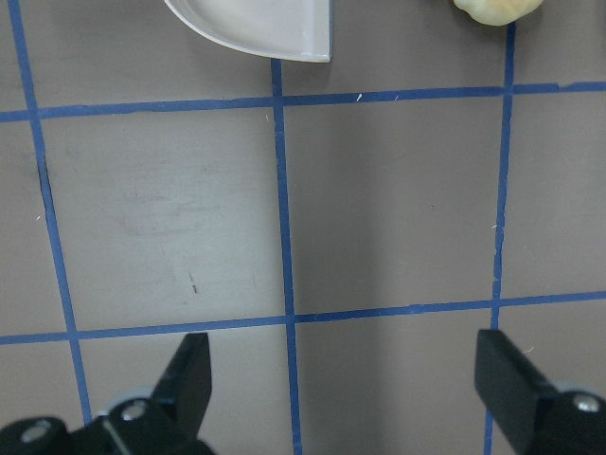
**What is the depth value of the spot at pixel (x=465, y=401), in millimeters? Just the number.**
541

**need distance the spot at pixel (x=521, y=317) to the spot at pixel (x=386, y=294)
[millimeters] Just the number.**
165

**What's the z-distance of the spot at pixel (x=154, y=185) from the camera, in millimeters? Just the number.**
455

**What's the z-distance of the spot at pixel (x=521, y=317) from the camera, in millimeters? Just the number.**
519

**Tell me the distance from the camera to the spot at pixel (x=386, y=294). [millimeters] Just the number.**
501

